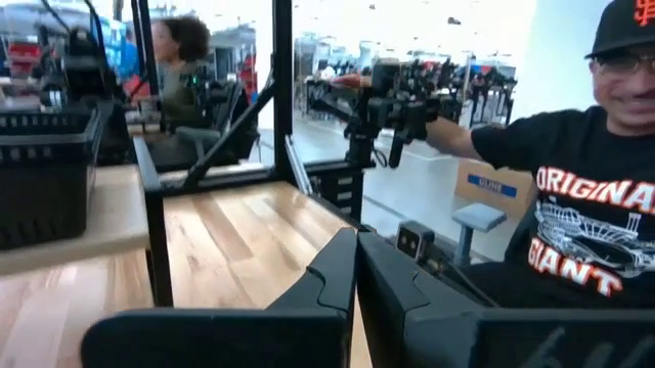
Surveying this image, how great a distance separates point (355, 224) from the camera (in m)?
0.60

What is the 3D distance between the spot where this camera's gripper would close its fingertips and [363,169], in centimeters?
82.4

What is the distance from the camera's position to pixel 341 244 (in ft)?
0.29

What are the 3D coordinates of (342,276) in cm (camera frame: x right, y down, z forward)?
(0.3, 1.9, 7.0)

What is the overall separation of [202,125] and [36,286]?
1.38 meters

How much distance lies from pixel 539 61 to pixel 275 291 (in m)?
3.45

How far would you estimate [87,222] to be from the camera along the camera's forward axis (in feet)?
0.78

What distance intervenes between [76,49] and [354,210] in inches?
27.16

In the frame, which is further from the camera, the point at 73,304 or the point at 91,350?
the point at 73,304

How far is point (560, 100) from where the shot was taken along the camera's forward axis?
2850 millimetres

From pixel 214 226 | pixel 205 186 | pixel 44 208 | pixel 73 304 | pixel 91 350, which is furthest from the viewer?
pixel 205 186

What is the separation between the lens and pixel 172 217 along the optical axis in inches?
23.34

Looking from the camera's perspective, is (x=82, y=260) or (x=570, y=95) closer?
(x=82, y=260)

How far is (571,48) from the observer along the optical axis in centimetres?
274.6

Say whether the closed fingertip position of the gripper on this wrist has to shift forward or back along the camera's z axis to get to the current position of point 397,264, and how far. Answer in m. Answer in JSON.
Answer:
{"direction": "back", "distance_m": 0.033}

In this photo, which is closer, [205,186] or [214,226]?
[214,226]

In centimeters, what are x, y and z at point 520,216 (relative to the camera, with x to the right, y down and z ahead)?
(158.4, 24.4, 273.4)

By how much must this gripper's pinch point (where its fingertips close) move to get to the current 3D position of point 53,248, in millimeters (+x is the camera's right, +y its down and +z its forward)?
(-183, 20, 96)

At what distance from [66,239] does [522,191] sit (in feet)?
9.98

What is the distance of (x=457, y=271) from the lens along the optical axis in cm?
44.3

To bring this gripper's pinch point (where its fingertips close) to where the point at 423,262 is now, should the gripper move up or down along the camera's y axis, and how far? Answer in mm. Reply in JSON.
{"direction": "down", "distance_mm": 85}

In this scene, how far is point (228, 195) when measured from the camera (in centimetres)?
70.4

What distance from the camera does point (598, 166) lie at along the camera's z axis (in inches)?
23.02

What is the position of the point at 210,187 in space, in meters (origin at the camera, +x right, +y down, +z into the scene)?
(-0.260, 0.001, 0.722)

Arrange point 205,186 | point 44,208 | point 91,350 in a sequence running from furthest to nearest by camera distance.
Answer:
point 205,186
point 44,208
point 91,350

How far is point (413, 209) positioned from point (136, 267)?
2.65 metres

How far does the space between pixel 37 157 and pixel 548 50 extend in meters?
3.62
